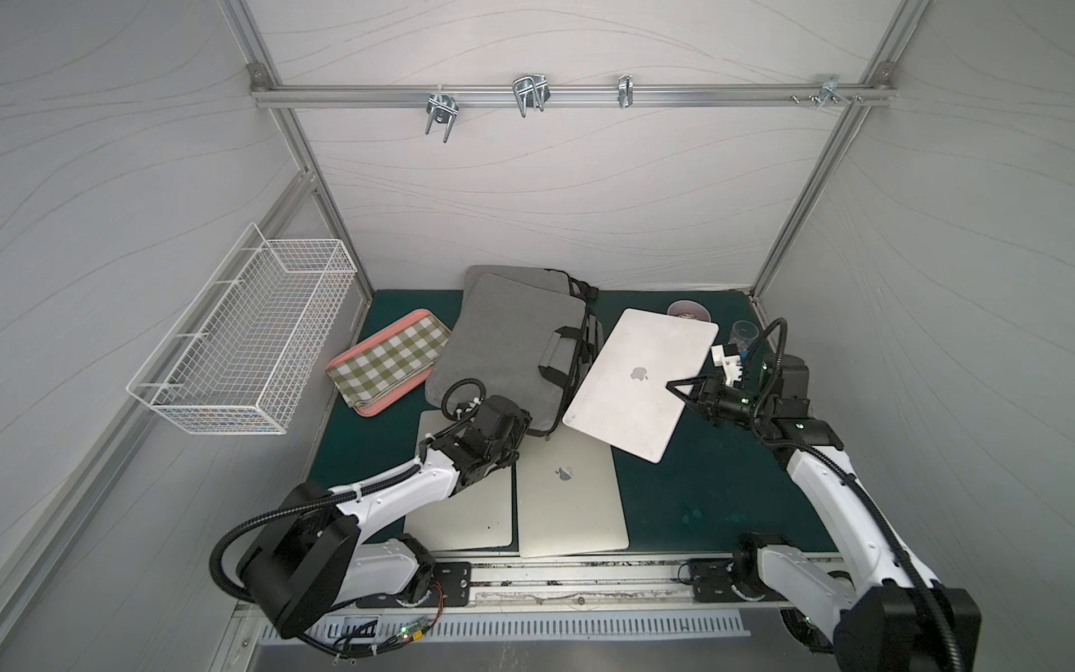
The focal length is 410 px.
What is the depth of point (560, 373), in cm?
96.0
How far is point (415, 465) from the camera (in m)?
0.552
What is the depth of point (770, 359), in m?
0.642
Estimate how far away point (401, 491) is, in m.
0.517
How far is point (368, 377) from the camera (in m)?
1.041
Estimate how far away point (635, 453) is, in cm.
73.1
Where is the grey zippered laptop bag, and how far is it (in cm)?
(560, 280), 116.0 cm
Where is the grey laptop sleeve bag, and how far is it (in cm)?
(536, 346), 98.1 cm
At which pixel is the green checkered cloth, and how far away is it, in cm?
(366, 376), 104.2 cm
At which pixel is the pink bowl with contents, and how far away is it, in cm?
(693, 309), 114.3 cm
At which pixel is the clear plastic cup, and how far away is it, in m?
(740, 333), 1.068 m
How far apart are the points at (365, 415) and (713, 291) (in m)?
1.034
